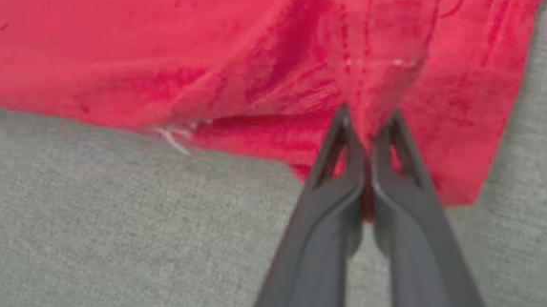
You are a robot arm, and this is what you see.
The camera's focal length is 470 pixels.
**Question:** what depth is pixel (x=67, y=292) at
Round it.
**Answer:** Roughly 20 centimetres.

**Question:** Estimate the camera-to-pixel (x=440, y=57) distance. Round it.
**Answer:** Maybe 15 centimetres.

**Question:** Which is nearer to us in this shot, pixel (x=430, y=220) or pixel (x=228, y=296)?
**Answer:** Pixel (x=430, y=220) is in front.

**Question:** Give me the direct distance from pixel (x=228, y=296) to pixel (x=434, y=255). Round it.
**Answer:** Around 11 centimetres, point to point.

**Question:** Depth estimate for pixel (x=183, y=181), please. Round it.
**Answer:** Roughly 19 centimetres.

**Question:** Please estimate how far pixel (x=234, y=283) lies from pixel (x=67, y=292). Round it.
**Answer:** They're about 7 centimetres apart.

